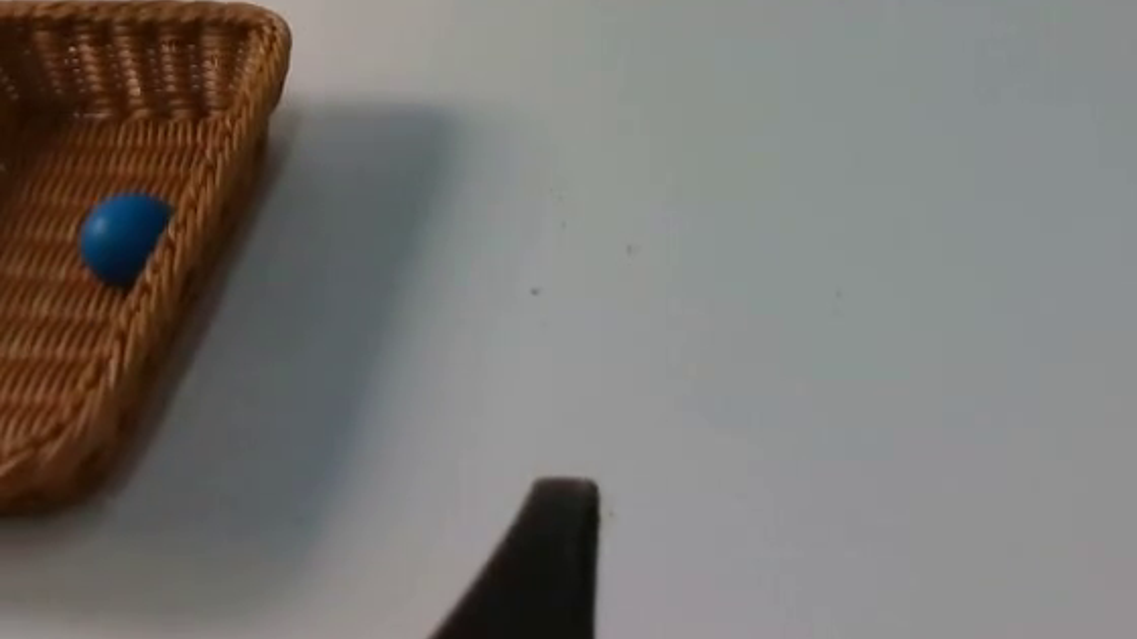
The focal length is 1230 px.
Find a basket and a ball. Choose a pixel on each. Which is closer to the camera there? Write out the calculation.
Basket: at (193, 250), depth ≈ 51.2 cm
Ball: at (122, 234), depth ≈ 56.4 cm
Depths: 51.2 < 56.4
Answer: basket
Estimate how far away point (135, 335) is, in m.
0.46
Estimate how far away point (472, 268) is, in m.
0.58
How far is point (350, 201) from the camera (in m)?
0.62
